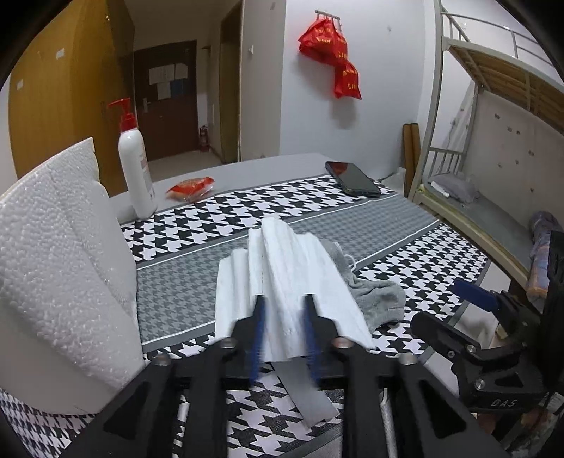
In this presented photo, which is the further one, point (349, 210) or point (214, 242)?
point (349, 210)

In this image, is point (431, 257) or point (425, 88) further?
point (425, 88)

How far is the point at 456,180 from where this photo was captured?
1.19m

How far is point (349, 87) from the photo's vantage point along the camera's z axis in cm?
113.0

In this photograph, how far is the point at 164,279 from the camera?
213 millimetres

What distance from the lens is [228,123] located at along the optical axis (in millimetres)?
2347

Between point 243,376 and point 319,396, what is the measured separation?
0.10 m

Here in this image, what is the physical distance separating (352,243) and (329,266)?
11.9 cm

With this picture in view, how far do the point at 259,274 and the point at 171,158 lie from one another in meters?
3.77

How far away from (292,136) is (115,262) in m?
1.37

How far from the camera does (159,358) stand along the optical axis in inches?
2.57

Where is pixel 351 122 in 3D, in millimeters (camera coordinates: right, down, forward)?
(518, -941, 1417)

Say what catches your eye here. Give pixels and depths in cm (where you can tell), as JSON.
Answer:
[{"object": "white paper-towel pack", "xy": [53, 264]}, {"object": "white pleated cloth", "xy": [286, 278], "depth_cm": 14.0}, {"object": "grey sock", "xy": [375, 303], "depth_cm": 18.6}, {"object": "red packet", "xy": [190, 187], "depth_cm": 34.2}, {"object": "houndstooth tablecloth", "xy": [212, 218], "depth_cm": 30.6}, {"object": "pump bottle", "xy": [136, 176], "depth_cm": 25.9}]

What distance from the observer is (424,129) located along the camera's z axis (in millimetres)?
1700

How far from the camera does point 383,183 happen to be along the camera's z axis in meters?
1.73

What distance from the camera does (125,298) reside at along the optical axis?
0.15 m

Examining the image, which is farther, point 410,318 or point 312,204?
point 312,204

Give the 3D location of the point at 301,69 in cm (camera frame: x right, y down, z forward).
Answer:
(10.8, -108.2, 101.2)
